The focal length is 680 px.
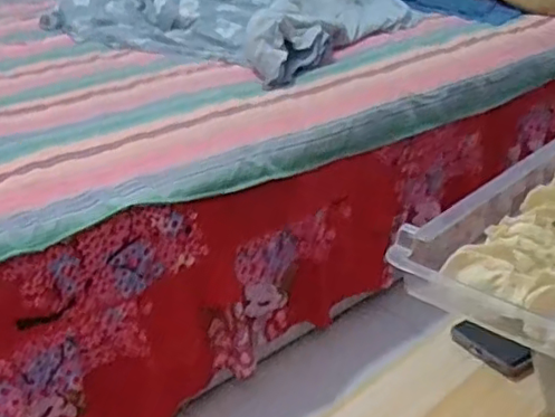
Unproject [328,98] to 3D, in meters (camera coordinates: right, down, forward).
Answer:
(0.105, -0.225, 1.387)

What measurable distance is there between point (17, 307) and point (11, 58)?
0.875 metres

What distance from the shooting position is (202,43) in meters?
1.647

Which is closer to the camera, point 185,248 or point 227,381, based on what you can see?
point 185,248

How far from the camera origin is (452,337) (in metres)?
0.661

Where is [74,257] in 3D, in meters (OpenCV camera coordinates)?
(-0.301, 0.072, 0.994)

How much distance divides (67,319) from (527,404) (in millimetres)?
686

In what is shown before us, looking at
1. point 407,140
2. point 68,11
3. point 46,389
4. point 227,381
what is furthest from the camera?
point 68,11

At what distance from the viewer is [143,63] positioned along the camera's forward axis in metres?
1.568

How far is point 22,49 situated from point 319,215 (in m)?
0.900

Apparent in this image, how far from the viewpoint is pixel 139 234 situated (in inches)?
41.46

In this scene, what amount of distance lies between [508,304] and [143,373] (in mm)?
804

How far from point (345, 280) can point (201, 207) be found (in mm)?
464

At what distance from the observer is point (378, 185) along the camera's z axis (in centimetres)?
143.0

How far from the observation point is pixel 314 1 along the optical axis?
1941 millimetres

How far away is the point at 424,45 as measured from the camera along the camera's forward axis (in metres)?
1.672

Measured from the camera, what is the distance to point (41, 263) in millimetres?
962

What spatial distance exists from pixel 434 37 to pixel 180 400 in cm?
109.4

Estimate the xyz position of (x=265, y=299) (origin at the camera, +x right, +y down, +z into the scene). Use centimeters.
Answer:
(-2.4, 17.3, 129.9)

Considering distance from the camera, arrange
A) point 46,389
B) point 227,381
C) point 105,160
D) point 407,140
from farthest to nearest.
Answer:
1. point 407,140
2. point 227,381
3. point 105,160
4. point 46,389

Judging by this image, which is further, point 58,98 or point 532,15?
point 532,15

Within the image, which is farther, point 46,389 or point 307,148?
point 307,148

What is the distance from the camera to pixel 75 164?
1.138m
